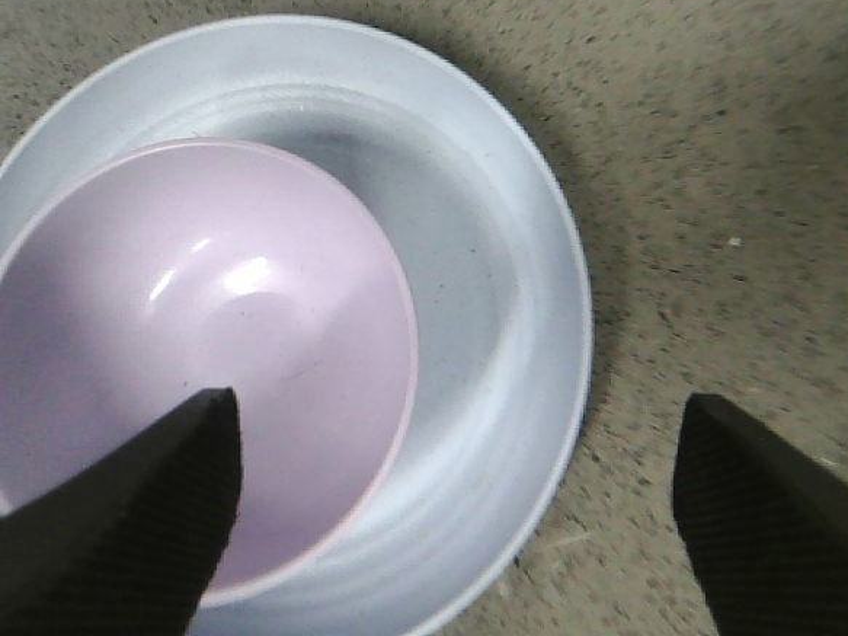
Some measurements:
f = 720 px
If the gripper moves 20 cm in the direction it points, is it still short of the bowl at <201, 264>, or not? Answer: No
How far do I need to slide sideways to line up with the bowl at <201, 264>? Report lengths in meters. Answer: 0.09 left
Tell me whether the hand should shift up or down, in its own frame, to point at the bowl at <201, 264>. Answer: down
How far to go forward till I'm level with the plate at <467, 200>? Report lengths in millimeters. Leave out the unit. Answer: 147
